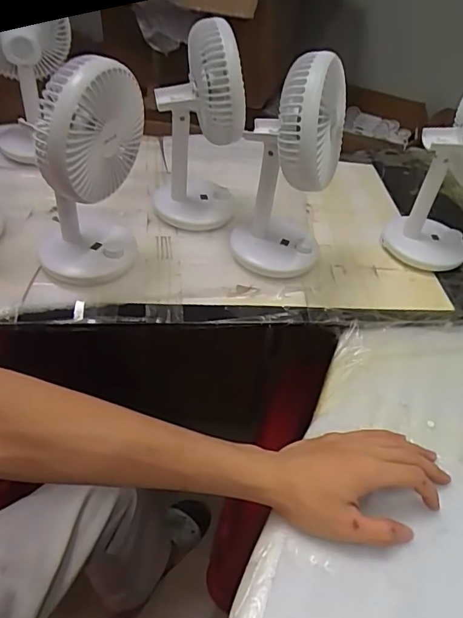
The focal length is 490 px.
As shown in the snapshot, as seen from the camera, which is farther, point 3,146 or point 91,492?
point 3,146

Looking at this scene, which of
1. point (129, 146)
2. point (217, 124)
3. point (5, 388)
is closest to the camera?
point (5, 388)

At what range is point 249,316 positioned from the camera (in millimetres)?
553

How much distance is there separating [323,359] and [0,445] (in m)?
0.386

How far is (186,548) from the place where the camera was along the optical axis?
1.086m

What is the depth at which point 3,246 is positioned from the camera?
575 mm

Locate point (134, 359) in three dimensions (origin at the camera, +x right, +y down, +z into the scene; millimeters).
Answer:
(-116, 60, 581)

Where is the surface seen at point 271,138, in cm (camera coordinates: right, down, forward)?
(4.2, -17.9, 50.9)

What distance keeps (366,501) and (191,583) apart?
85.6 cm

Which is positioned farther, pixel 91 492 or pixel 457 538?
pixel 91 492

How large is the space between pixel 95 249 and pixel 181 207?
0.474 feet

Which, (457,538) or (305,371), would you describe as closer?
(457,538)

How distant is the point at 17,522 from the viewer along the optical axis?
2.006ft

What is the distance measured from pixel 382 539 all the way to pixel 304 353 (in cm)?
25.4

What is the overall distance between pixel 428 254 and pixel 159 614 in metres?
0.936

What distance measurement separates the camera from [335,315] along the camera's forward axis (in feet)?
1.851

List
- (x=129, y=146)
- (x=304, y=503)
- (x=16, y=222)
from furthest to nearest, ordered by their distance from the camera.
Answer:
(x=16, y=222), (x=129, y=146), (x=304, y=503)

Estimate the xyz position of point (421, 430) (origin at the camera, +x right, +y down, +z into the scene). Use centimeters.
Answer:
(18.5, 11.8, 47.2)

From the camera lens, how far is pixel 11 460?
0.318m

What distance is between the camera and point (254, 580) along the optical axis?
36.5 cm

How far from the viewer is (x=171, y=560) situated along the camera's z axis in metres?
1.043

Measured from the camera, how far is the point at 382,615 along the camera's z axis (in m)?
0.354

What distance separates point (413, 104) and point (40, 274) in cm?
187.7
